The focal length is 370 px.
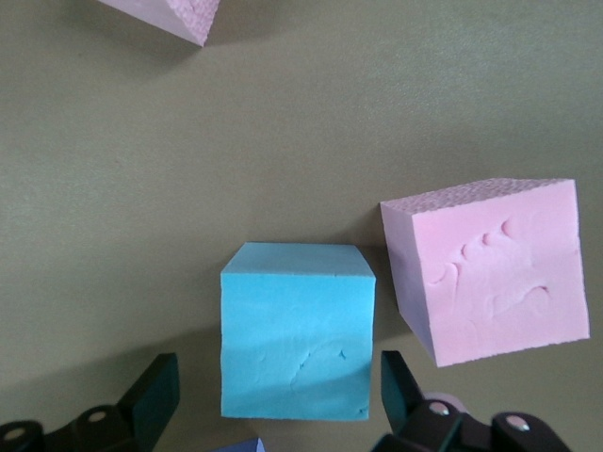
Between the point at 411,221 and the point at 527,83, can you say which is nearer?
the point at 411,221

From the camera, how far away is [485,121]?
0.607 ft

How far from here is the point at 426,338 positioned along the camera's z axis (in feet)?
0.492

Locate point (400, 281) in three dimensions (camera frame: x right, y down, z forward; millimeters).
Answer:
(48, 26, 179)

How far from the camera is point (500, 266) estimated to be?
0.136 meters

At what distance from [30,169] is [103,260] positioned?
59 mm

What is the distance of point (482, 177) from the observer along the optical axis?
18.9 cm

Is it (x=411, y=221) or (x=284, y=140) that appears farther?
(x=284, y=140)

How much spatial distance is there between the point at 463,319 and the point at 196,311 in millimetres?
135

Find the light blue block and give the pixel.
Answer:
[295, 331]

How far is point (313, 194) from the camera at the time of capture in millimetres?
191

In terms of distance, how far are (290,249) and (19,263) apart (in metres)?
0.149

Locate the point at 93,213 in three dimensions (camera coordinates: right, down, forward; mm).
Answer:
(-111, -8, 192)

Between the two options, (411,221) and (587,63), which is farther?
(587,63)

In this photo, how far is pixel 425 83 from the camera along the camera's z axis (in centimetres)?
18.3

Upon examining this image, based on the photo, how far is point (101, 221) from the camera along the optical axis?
19.3cm

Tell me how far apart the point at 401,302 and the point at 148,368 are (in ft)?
0.399

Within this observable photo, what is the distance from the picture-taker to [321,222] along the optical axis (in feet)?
0.634
